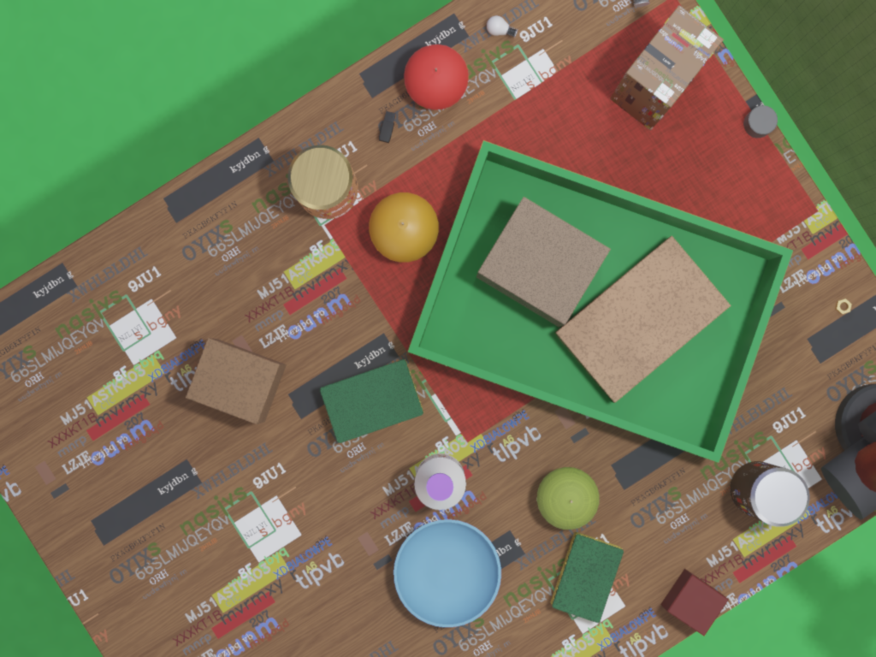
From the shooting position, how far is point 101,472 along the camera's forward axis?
5.544ft

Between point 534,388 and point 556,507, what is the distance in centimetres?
14.1

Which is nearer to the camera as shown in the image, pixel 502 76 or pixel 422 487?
pixel 422 487

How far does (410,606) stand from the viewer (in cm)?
165.2

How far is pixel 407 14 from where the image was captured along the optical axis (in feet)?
7.867

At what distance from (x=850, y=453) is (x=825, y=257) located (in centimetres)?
25.3

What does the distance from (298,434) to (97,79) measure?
98.8cm

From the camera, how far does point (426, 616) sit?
165.8 centimetres

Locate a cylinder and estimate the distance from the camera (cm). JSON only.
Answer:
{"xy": [760, 121], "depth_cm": 166.9}

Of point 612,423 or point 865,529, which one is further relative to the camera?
point 865,529

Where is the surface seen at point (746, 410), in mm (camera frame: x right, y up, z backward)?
(372, -99, -1690)

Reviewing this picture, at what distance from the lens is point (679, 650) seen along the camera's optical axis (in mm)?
2365

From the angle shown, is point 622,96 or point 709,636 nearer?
point 622,96

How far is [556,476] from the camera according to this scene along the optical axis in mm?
1636

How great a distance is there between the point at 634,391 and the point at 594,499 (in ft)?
0.479

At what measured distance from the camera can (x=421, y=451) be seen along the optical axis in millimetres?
1690

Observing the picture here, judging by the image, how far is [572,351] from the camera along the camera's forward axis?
1.657 metres

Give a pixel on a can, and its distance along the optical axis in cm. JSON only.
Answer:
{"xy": [322, 181], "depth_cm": 158.9}

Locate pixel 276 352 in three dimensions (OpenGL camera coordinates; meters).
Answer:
(-0.195, -0.029, -1.694)
